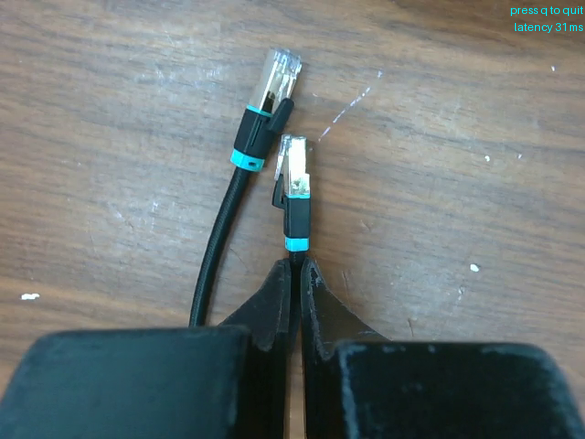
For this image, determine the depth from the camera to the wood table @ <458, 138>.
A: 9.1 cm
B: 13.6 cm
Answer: B
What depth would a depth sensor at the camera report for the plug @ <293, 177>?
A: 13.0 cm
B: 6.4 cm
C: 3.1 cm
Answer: A
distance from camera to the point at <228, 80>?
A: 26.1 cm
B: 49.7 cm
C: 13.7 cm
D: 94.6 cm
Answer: C
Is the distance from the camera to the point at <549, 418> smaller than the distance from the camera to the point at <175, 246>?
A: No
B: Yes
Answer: B
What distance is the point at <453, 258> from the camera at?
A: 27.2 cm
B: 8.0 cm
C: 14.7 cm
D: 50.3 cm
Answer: C
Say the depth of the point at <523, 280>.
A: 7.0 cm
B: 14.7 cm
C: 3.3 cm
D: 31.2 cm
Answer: B
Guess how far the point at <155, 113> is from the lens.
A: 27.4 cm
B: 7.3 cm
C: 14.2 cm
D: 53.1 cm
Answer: C
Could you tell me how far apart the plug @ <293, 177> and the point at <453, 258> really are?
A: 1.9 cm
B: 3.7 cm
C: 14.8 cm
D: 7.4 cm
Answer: D
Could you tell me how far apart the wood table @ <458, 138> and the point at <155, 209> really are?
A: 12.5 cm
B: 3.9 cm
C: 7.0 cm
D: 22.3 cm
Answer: A
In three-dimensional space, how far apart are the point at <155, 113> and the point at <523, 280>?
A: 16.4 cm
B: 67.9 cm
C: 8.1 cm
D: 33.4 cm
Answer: A
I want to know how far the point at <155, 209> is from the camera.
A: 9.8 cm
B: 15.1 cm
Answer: B
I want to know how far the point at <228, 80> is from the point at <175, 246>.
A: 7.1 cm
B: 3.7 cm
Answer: A
